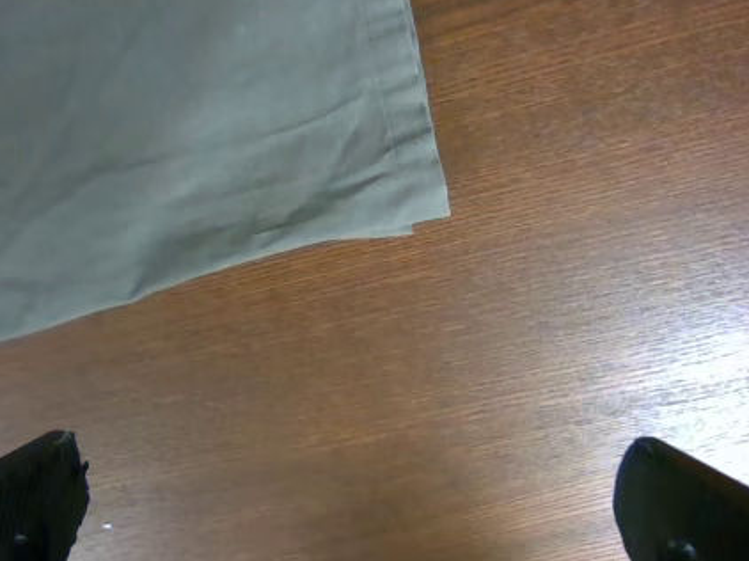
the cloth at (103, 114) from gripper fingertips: 241 millimeters
